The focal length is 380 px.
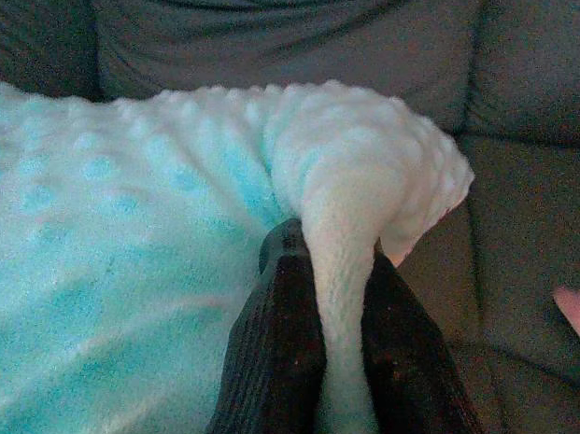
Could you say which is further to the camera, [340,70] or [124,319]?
[340,70]

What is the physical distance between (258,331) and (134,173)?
7.4cm

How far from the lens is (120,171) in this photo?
0.112 m

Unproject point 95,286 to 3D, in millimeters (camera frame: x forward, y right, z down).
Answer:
(86, -45, 16)

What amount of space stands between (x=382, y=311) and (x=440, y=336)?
11mm

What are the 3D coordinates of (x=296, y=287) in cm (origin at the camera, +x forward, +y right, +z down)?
(6.5, 0.1, 1.2)

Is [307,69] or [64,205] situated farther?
[307,69]

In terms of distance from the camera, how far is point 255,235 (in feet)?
0.335

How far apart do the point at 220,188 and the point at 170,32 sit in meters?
0.387

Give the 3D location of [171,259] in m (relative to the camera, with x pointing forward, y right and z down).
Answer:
(0.093, -0.030, 0.011)

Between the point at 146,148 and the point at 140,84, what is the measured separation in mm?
399

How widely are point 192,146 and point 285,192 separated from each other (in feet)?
0.137

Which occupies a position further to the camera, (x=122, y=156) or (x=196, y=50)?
(x=196, y=50)

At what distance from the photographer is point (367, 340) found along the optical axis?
0.061 metres

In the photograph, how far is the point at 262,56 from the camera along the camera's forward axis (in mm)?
412

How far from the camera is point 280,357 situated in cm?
5.6

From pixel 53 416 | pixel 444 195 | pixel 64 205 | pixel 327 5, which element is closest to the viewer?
pixel 53 416

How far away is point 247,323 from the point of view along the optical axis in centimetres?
6.3

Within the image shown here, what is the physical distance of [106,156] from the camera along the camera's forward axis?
116 millimetres

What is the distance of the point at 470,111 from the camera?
445mm

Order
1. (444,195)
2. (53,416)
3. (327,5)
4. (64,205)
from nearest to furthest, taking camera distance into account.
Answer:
(53,416) → (64,205) → (444,195) → (327,5)

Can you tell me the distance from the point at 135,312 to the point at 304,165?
5.3 centimetres

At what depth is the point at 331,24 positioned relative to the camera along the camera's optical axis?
0.391 metres
